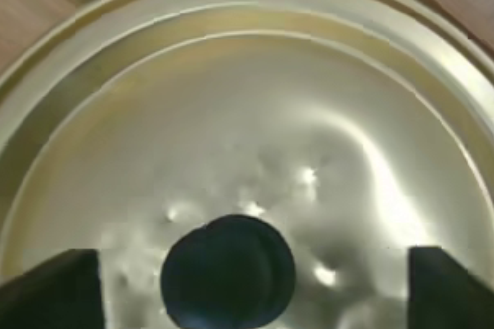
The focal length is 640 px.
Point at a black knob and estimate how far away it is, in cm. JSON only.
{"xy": [229, 274], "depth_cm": 13.4}
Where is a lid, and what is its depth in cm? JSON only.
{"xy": [295, 97], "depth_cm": 17.0}
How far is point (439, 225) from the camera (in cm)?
16.0
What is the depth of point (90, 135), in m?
0.173
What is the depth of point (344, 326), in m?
0.153
